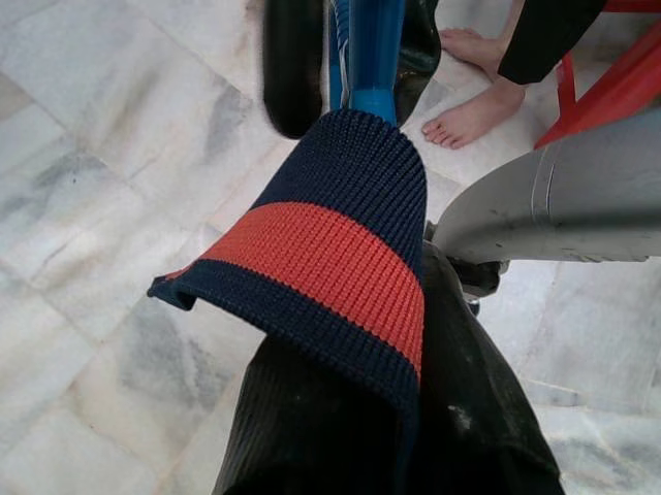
| 3D distance between the spot at (103, 355) and the spot at (577, 226) | 0.832 metres. |
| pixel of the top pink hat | Not visible. |
